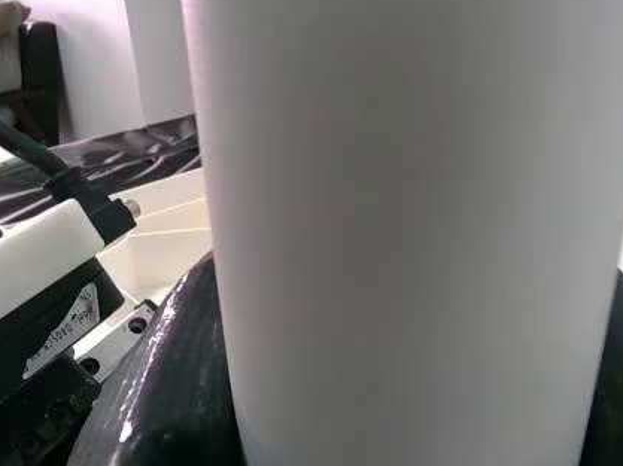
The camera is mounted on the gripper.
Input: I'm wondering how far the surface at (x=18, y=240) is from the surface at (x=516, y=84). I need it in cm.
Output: 10.4cm
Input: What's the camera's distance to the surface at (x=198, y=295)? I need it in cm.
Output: 7.0cm
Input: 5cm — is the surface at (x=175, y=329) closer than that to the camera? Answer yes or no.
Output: no
